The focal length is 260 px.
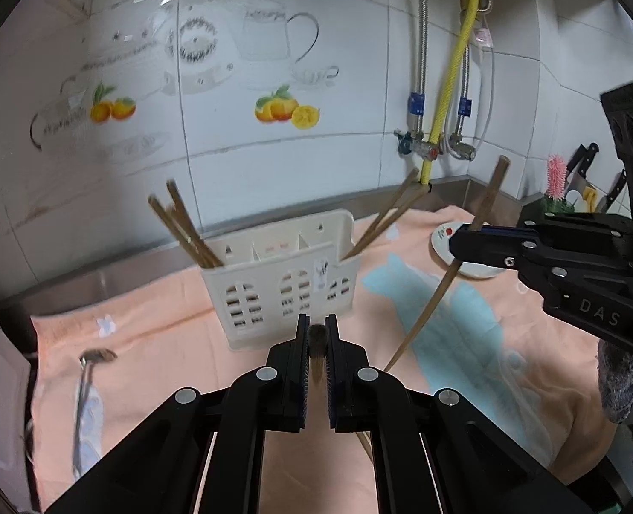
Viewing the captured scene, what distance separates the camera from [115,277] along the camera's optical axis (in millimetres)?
306

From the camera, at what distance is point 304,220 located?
0.33m

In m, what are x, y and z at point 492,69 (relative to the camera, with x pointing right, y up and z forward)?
(0.411, 0.438, 0.387)

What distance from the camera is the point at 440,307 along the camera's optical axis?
39.3 cm

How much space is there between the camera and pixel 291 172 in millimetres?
393

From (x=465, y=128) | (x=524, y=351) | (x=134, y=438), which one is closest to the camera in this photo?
(x=134, y=438)

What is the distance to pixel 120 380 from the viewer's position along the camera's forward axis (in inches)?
10.15

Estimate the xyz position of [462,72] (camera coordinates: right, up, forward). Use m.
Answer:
(0.300, 0.380, 0.378)

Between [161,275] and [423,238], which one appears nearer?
[161,275]

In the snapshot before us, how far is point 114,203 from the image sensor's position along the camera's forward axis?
28.0 cm

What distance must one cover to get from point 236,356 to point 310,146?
0.32 meters

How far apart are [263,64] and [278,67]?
0.02 metres

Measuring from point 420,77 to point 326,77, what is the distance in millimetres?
171

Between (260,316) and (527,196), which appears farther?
(527,196)

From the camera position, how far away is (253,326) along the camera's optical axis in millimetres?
312

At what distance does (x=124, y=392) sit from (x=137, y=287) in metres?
0.16

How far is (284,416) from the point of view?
67 mm

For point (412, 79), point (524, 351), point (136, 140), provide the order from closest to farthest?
point (136, 140)
point (524, 351)
point (412, 79)

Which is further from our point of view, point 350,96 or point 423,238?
point 423,238

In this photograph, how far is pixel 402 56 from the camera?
1.143ft

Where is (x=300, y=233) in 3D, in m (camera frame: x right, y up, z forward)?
(-0.020, 0.030, 0.340)

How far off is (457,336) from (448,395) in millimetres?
335

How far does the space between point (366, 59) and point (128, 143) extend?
1.232 ft
